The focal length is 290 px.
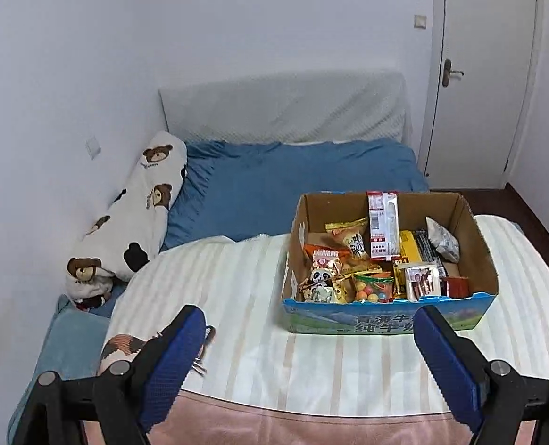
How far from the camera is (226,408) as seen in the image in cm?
38.1

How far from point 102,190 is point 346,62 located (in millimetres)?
1503

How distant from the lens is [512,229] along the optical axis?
0.547 metres

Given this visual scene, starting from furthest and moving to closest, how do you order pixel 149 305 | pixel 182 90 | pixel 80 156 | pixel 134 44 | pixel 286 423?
pixel 182 90, pixel 134 44, pixel 80 156, pixel 149 305, pixel 286 423

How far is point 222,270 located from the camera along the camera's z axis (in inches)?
22.47

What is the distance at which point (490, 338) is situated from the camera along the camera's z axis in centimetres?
36.8

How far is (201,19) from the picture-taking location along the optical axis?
1366 millimetres

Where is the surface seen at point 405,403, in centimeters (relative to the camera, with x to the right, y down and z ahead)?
(19.0, 27.6, 34.3)

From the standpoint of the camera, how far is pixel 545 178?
1.424 meters

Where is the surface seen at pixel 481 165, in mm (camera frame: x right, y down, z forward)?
(1663, -477, 1882)

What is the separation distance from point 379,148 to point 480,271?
1315mm

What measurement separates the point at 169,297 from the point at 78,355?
49.8cm

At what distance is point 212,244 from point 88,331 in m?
0.562

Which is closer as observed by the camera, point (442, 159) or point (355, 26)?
point (355, 26)

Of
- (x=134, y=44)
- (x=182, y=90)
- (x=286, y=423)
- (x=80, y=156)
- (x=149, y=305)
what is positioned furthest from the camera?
(x=182, y=90)

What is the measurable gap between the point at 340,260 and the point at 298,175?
98.6 cm

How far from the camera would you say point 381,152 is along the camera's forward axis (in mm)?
1542

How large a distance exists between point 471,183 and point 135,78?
2572mm

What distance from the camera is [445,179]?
1.998m

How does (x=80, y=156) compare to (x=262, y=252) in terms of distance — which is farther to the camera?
(x=80, y=156)

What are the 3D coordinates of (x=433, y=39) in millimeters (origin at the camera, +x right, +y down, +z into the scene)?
(948, -1152, 1333)

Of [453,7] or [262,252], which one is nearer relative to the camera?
[262,252]

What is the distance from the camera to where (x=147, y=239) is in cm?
112.3
